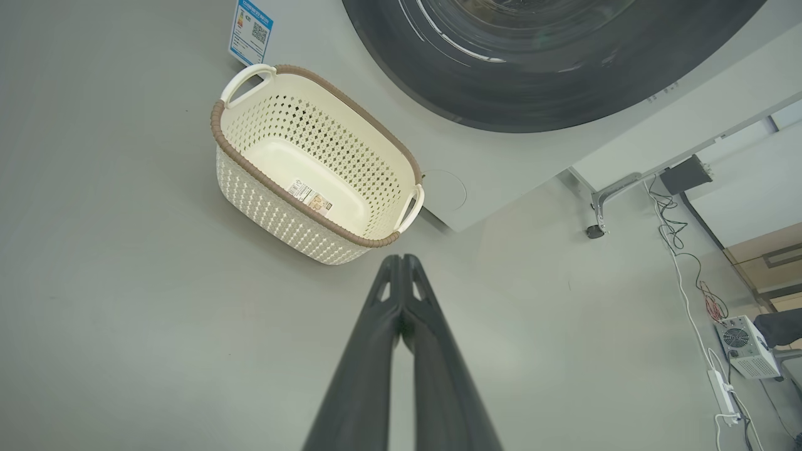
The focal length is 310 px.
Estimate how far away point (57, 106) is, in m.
0.39
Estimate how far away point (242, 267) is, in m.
0.44
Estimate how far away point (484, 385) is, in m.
0.56
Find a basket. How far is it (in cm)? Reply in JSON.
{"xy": [250, 188], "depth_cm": 38.6}
